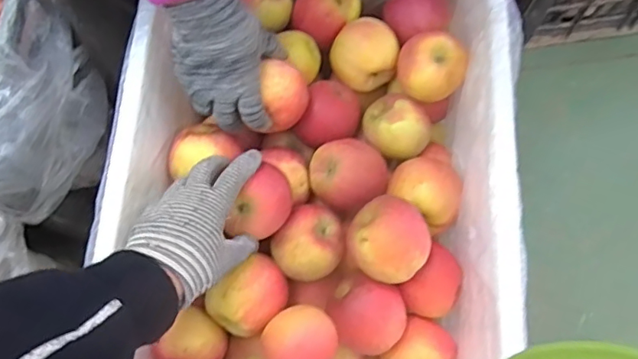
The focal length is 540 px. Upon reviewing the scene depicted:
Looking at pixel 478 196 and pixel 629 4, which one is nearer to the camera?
pixel 478 196

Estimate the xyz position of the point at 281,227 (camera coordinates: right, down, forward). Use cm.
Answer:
(-3.7, 4.7, 52.2)

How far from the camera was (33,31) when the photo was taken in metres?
0.549

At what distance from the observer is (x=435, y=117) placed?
61.3 centimetres

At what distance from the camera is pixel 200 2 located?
17.48 inches

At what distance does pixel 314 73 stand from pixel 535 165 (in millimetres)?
378

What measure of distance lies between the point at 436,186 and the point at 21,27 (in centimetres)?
44.3

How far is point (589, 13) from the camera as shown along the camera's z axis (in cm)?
75.7

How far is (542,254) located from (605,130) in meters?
0.200

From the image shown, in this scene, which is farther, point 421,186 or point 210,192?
point 421,186

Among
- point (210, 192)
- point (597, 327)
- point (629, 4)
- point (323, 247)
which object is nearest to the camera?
point (210, 192)

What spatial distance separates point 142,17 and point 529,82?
1.830 ft

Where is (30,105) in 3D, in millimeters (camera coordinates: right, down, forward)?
(-266, -68, 495)

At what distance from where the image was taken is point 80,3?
514 millimetres

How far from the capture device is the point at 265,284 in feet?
1.647

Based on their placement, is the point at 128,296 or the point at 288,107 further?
the point at 288,107

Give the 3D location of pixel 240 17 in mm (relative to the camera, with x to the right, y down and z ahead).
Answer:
(-69, -142, 469)

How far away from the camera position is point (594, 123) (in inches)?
30.36

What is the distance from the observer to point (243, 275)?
1.649 feet

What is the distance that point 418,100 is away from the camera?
0.564 meters

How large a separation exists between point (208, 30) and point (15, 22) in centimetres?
21.6

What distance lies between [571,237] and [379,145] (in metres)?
0.357

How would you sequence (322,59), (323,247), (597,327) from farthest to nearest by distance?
(597,327) → (322,59) → (323,247)
